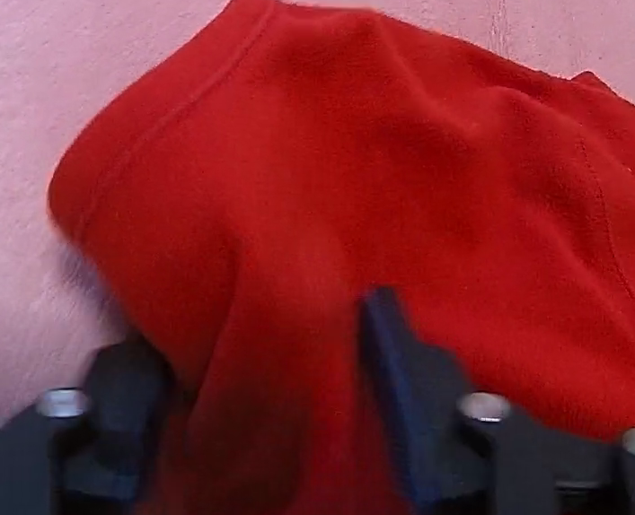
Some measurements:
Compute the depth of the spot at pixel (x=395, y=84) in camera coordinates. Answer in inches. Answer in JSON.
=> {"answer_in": 5.2}
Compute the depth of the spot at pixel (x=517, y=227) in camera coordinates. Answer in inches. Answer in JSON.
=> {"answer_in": 5.4}
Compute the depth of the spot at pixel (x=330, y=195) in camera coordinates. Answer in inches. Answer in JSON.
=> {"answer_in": 4.9}
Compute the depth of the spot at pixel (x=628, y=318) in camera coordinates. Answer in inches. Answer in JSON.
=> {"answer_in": 5.3}
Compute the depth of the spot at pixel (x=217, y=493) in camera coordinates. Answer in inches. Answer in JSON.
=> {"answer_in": 4.5}
